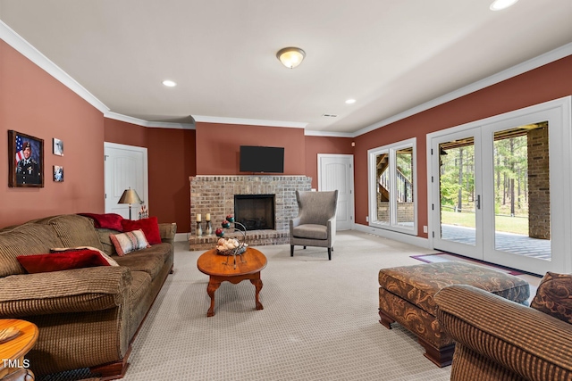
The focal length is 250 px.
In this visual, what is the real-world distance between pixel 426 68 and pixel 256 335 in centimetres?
353

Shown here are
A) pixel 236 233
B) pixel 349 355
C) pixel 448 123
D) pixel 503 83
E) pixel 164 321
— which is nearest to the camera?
pixel 349 355

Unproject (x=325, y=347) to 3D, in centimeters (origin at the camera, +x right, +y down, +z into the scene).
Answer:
(28, 111, 179)

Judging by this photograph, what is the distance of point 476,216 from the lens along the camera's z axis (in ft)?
12.3

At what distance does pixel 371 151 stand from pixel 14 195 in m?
6.13

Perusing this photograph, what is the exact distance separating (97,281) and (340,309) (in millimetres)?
1910

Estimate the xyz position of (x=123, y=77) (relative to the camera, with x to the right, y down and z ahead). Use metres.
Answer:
(-2.10, -1.47, 3.30)

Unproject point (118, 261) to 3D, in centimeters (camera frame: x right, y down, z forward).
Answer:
(-157, 67, 238)

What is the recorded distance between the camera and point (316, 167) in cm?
671

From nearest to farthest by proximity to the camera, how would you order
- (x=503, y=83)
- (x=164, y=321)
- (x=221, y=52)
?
(x=164, y=321)
(x=221, y=52)
(x=503, y=83)

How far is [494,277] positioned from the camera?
178 cm

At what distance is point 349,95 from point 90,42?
133 inches

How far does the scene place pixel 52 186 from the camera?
9.93 feet

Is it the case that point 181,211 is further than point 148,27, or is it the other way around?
point 181,211

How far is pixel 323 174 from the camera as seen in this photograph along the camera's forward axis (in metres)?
6.75

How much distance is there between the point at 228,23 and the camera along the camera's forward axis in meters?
2.28

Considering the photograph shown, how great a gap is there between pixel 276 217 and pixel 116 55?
3.79 meters

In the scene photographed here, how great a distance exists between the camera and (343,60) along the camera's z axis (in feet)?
9.75

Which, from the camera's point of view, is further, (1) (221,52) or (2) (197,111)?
(2) (197,111)

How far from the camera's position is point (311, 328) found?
2035 millimetres

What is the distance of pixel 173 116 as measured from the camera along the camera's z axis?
5.11 m

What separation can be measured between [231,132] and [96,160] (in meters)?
2.40

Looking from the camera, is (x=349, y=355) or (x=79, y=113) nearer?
(x=349, y=355)
